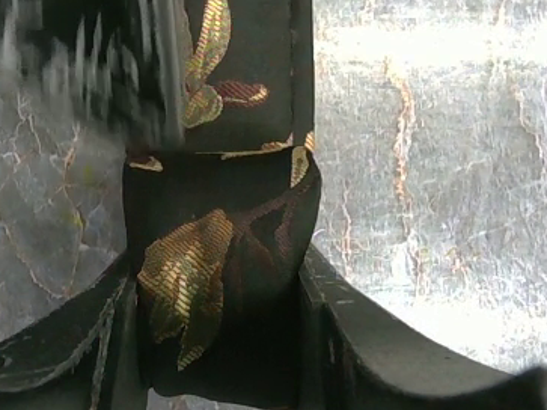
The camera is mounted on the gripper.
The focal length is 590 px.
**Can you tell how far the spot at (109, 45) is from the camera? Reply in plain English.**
From the lens, the spot at (109, 45) is about 2.9 in away.

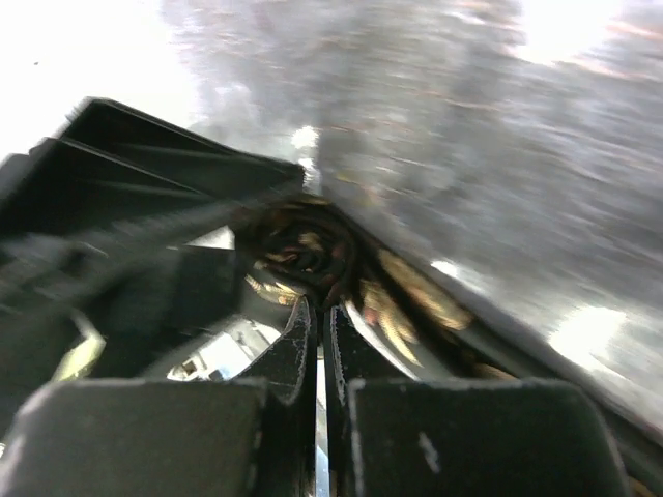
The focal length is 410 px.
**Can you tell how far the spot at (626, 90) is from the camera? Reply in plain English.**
From the lens, the spot at (626, 90) is about 2.6 in away.

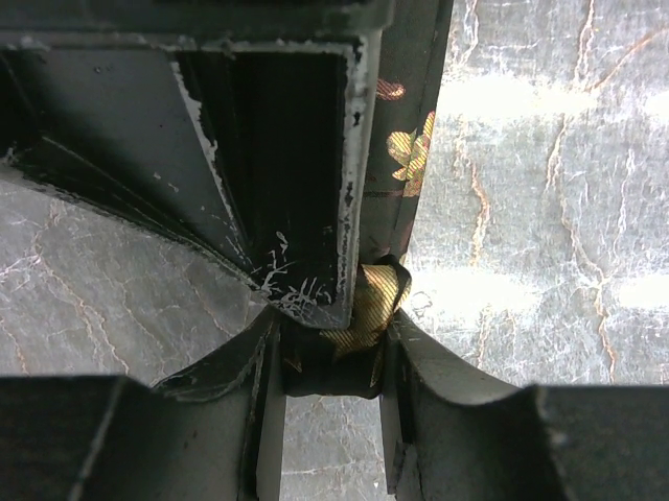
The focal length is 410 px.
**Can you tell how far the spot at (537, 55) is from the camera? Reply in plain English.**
From the lens, the spot at (537, 55) is about 5.5 in away.

